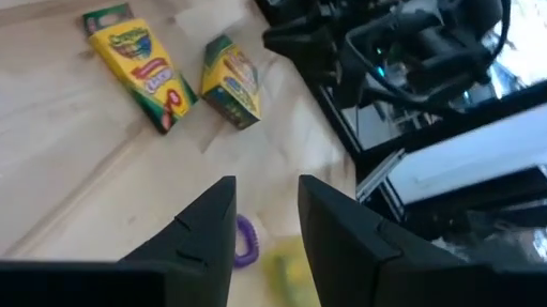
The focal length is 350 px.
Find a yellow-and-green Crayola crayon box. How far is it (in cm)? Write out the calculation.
Location: (229, 76)
Opposite edges: (206, 58), (260, 112)
Span in the image = √((260 − 206)² + (112 − 58)²) = 76 px
Physical span ≈ 9.1 cm
Distance = focal length × physical span / span in the image = 350 × 9.1 / 76 = 41.9 cm
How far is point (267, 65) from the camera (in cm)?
58.1
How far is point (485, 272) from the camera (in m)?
0.038
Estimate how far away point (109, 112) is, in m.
0.261
